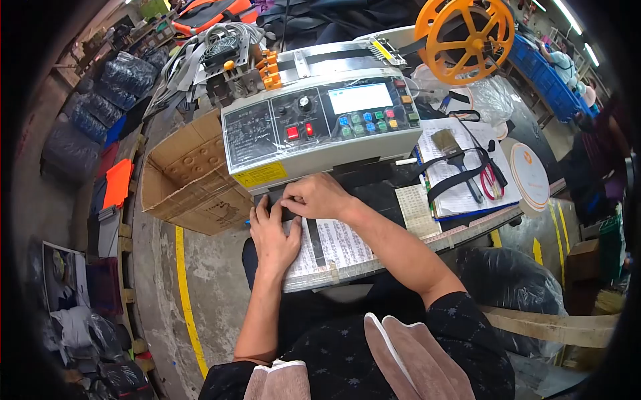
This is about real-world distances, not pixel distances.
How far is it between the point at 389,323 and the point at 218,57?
56.6 cm

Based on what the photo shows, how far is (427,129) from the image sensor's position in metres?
0.490

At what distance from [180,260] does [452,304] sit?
1.534 metres

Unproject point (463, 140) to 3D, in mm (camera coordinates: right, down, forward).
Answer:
(387, -180, 457)

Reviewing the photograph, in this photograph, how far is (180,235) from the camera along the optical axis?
3.967ft

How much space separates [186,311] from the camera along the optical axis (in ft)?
3.407

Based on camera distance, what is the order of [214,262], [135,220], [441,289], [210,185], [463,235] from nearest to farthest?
[441,289]
[463,235]
[210,185]
[214,262]
[135,220]

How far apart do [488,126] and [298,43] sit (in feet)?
2.289

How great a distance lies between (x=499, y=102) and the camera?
0.536 meters

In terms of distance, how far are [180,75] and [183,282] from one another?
1.273 m

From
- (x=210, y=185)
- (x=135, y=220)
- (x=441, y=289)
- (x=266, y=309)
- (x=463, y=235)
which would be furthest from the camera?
(x=135, y=220)

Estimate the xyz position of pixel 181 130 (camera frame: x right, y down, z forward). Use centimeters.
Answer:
(-50.9, -26.6, 56.1)

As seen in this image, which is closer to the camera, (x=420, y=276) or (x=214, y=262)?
(x=420, y=276)

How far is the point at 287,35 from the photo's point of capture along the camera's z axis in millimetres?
522

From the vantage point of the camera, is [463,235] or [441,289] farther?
[463,235]

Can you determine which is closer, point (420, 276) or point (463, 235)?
point (420, 276)

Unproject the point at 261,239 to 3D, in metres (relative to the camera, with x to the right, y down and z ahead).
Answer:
(-0.130, 0.070, 0.401)

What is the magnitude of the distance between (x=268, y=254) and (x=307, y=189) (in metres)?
0.148

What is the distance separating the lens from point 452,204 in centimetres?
41.9

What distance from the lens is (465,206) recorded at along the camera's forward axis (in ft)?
1.366

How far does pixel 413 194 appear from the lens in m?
0.457

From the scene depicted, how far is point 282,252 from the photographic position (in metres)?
0.384

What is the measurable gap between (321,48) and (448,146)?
415mm
